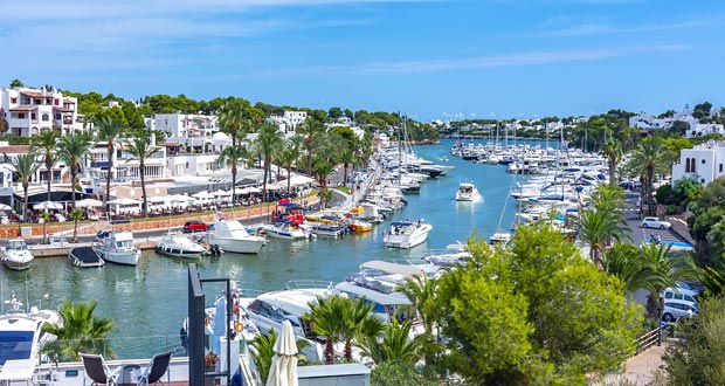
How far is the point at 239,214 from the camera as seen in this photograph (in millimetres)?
59875

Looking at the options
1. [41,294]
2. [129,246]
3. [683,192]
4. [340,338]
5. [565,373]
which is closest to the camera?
[565,373]

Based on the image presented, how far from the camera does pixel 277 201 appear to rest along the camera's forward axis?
64.8 metres

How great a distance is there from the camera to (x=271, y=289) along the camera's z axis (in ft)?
131

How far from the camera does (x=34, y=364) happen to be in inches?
580

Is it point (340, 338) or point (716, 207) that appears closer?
point (340, 338)

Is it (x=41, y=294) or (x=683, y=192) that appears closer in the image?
(x=41, y=294)

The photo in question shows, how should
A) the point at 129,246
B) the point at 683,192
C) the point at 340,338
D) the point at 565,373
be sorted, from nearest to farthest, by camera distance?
the point at 565,373 → the point at 340,338 → the point at 129,246 → the point at 683,192

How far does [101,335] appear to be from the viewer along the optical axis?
20891 mm

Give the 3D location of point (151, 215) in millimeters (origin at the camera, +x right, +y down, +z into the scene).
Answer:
(-14527, 1569, 55781)

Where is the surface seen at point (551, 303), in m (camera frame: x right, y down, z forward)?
(3.67, 2.15, 15.73)

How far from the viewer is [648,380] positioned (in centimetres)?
1856

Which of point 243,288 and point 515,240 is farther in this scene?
point 243,288

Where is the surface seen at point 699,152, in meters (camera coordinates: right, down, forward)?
(24.87, -2.97, 59.75)

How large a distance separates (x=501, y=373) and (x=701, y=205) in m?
34.9

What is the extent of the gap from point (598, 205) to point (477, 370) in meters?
23.3

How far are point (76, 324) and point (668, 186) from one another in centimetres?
5218

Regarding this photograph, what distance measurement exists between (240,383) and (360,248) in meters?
40.4

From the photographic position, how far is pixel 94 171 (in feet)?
212

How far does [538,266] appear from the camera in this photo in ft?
53.3

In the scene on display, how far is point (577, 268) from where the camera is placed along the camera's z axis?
1562cm

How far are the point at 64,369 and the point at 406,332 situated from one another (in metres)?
7.17

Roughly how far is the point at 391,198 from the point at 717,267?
44.1 m
